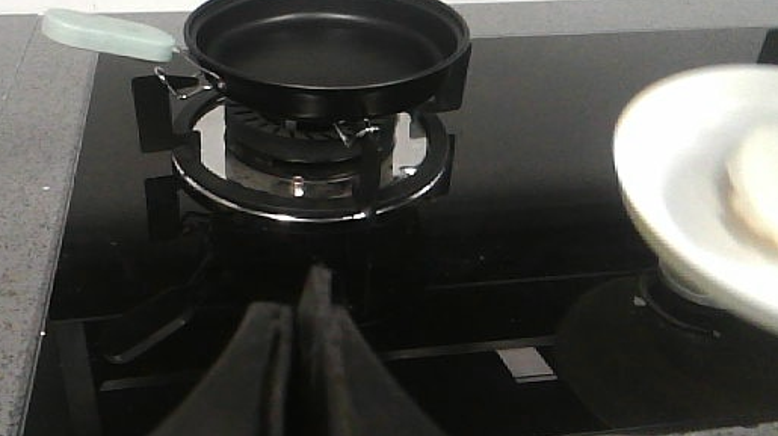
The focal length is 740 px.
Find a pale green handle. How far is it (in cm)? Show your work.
Pixel: (89, 32)
Edges: (41, 23), (176, 46)
Apparent span = √((176 − 41)² + (46 − 23)²) = 137 px
Physical span ≈ 5.8 cm
Depth = focal length × physical span / apparent span = 740 × 5.8 / 137 = 31.3 cm
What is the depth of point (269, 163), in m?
0.434
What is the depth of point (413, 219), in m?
0.422
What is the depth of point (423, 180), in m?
0.442
